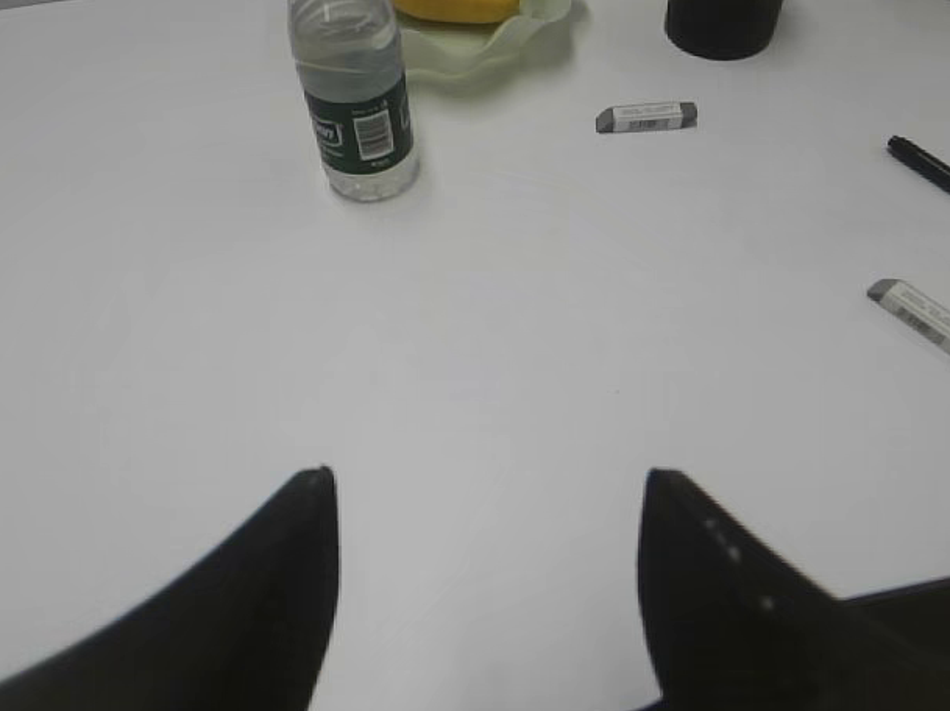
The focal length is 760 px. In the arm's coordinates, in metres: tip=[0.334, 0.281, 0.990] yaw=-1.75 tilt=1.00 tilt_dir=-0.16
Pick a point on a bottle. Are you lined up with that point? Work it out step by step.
Bottle: at (342, 22)
Where the gripper would land if lowered straight down: below the picture
Offset right in the picture ≈ -0.075 m
Offset up in the picture ≈ 0.319 m
Picture right, in the arm's axes = (cos(yaw), sin(yaw)) = (cos(-1.75), sin(-1.75)) = (-0.178, -0.984)
Picture up, in the arm's axes = (-sin(yaw), cos(yaw)) = (0.984, -0.178)
Move = offset right × picture right + offset up × picture up = -0.075 × (-0.178, -0.984) + 0.319 × (0.984, -0.178) = (0.327, 0.017) m
Target = tip + move = (0.334, 0.281) + (0.327, 0.017) = (0.661, 0.298) m
Length of the move = √(0.327² + 0.017²) = 0.327 m
Lined up (within 0.02 m)? 0.327 ≥ 0.02, so no
